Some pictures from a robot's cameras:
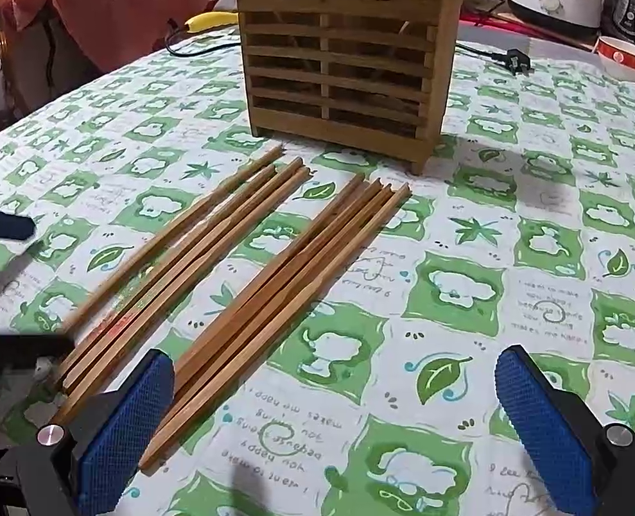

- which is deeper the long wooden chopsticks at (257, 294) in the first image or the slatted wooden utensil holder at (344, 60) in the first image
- The slatted wooden utensil holder.
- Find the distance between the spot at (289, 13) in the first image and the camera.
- 23 centimetres.
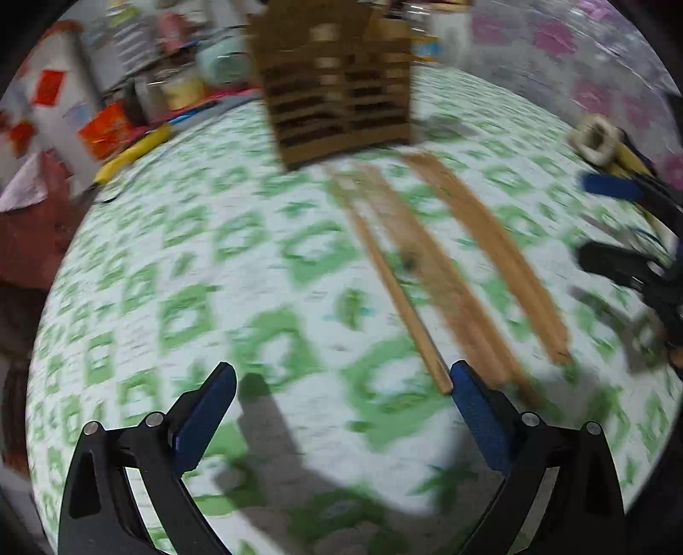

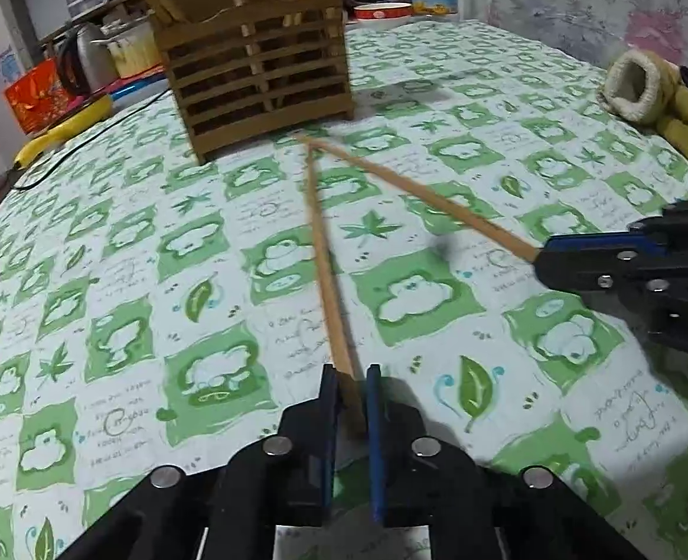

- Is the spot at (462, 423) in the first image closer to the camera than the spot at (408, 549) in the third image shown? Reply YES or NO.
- NO.
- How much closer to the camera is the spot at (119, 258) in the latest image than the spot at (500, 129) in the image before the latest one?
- 6 centimetres.
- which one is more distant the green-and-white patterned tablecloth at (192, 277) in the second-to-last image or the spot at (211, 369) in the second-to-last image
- The green-and-white patterned tablecloth at (192, 277) in the second-to-last image.
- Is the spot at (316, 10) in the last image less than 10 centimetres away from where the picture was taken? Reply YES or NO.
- NO.
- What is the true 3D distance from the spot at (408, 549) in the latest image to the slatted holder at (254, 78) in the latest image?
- 30 centimetres.
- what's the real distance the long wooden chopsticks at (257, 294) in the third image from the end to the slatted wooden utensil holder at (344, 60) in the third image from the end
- 16 centimetres.
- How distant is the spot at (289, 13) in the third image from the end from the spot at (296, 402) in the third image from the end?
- 23 centimetres.
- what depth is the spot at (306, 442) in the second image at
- 10 centimetres.
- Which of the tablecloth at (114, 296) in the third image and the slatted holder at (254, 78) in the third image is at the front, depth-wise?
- The tablecloth.
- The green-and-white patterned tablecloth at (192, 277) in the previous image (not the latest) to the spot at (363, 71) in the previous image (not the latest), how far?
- 22 centimetres.
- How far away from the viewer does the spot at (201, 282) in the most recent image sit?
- 18 centimetres.
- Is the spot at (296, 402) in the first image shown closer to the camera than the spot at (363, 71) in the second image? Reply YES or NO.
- YES.
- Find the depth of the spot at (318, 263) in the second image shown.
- 16 centimetres.
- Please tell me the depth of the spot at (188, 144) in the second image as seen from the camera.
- 34 centimetres.
